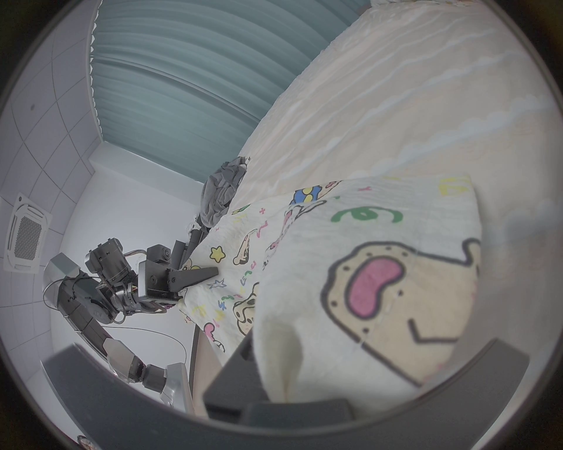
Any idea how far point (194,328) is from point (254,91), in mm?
3353
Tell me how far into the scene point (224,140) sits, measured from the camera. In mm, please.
1618
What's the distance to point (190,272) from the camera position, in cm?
16.9
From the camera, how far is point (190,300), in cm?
15.2
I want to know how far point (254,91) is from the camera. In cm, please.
108.4
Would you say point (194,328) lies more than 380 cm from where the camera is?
No
